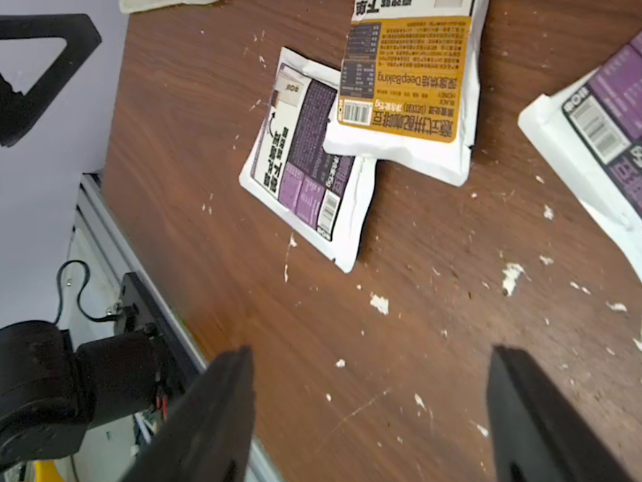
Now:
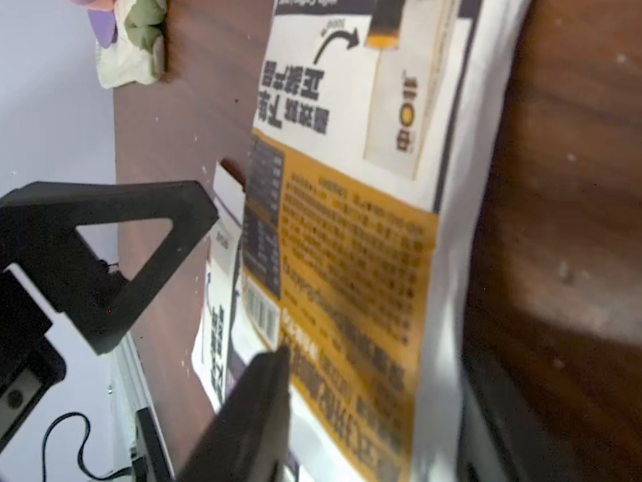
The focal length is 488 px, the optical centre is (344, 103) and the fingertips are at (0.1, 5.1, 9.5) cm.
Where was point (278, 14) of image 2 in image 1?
out of view
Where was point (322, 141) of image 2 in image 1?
[408, 8]
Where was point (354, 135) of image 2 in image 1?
[428, 0]
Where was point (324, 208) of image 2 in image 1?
[411, 35]
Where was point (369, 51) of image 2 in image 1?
out of view
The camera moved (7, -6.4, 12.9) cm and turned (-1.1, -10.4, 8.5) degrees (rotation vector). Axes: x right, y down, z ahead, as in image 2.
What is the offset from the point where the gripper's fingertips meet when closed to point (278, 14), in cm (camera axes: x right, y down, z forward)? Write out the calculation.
In image 1: out of view, so can't triangulate
Depth by eye ≈ 13.2 cm
Right of the camera ≈ -1.8 cm
Down from the camera ≈ -2.2 cm
From the fingertips = (right, down, depth) - fingertips = (-1.8, -2.2, 13.2) - (0.1, 5.1, 9.5) = (-1.9, -7.3, 3.7) cm
Between the fingers? no
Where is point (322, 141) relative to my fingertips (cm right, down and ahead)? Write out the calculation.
In image 1: (408, 8)
Lens distortion: small, but non-square pixels can throw off triangulation
Depth by eye ≈ 10.8 cm
Right of the camera = (x - centre x) · depth / focal length = (322 - 344) · 10.8 / 488 = -0.5 cm
Down from the camera = (y - centre y) · depth / focal length = (141 - 103) · 10.8 / 488 = 0.8 cm
From the fingertips = (right, down, depth) - fingertips = (-0.5, 0.8, 10.8) - (0.1, 5.1, 9.5) = (-0.6, -4.3, 1.3) cm
Between the fingers? no
